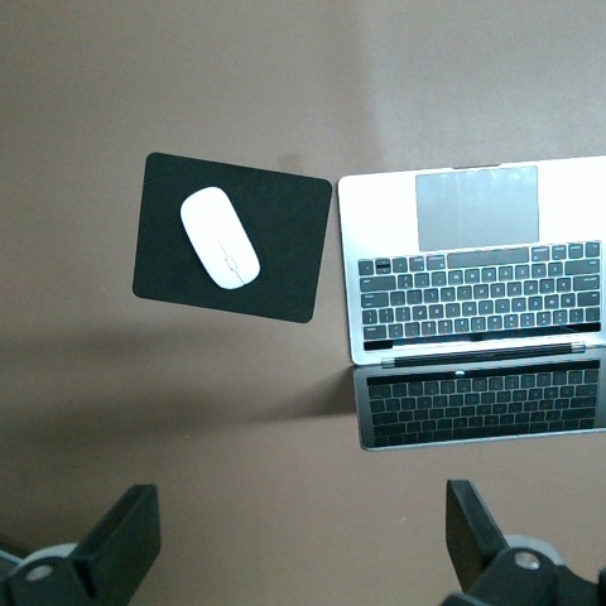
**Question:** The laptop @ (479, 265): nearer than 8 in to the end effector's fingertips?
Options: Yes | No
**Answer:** No

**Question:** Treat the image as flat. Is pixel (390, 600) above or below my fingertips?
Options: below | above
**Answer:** below

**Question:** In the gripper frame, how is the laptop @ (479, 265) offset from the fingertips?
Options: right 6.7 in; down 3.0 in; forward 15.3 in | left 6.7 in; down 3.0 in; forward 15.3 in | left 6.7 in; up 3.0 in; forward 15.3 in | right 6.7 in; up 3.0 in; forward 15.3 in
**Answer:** right 6.7 in; up 3.0 in; forward 15.3 in

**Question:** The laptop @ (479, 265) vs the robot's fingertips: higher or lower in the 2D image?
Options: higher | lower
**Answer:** higher

